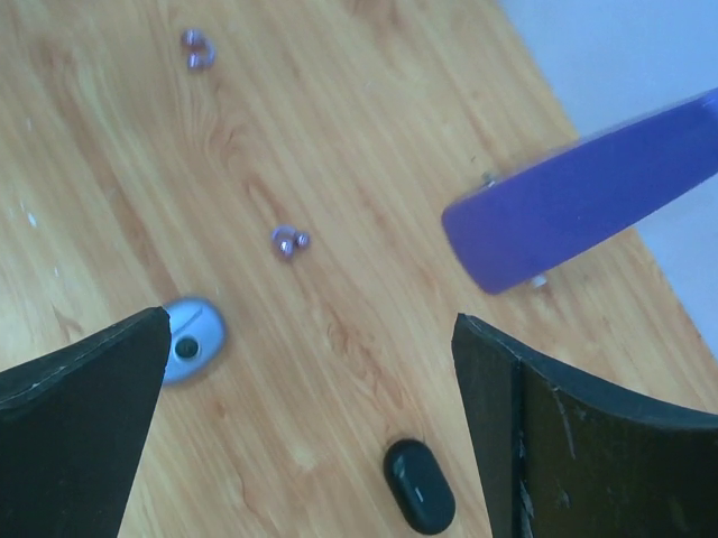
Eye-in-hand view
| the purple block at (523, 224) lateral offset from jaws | 15 cm right |
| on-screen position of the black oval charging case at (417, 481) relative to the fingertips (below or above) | below |
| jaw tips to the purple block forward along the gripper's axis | 17 cm |
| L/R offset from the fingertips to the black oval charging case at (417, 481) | 7 cm right |
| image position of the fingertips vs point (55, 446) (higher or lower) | higher |
